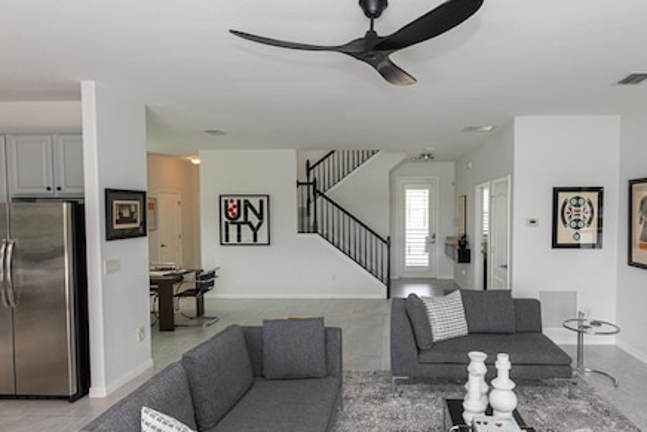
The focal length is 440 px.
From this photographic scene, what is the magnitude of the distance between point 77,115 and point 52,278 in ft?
6.14

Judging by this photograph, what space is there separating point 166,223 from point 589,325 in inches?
317

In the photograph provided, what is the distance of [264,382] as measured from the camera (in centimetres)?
323

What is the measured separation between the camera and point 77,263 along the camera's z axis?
13.6ft

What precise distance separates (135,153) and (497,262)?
4615mm

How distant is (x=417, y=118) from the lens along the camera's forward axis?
5.26m

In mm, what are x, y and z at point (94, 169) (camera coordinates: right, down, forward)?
(-1960, -390, 4131)

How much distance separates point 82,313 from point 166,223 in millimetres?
5535

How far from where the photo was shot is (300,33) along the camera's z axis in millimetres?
2832

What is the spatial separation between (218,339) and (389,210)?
7081 mm

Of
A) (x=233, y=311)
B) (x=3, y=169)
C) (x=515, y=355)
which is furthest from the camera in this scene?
(x=233, y=311)

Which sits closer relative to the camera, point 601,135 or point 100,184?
point 100,184

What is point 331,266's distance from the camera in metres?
8.42

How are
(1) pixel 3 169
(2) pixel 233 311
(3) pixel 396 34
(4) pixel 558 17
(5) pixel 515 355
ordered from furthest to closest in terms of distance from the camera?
(2) pixel 233 311 → (1) pixel 3 169 → (5) pixel 515 355 → (4) pixel 558 17 → (3) pixel 396 34

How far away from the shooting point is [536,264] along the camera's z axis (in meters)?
5.06

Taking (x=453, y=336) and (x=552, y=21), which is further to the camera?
(x=453, y=336)

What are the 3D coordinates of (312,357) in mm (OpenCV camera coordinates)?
(-71, 1048, 3288)

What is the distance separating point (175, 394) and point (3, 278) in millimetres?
2498

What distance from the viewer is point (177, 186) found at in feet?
32.9

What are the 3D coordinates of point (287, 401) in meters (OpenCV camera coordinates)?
(-0.22, 1.18, 2.82)

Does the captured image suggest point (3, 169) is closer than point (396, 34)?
No

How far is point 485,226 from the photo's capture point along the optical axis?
6821 mm

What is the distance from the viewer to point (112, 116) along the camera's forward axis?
434 cm
